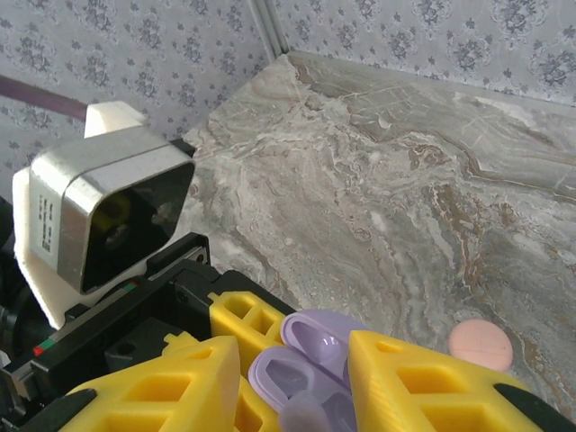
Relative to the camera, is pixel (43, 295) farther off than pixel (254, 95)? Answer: No.
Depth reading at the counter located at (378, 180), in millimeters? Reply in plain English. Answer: The counter located at (378, 180) sits 466 millimetres from the camera.
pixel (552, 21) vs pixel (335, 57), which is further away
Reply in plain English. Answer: Between pixel (552, 21) and pixel (335, 57), the greater distance from the camera belongs to pixel (335, 57).
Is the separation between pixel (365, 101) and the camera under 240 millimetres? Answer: No.
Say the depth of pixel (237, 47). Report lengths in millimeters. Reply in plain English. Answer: Pixel (237, 47) is at a depth of 747 millimetres.
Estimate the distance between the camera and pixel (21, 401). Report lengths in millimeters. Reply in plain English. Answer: As far as I can tell, pixel (21, 401) is 111 millimetres from the camera.
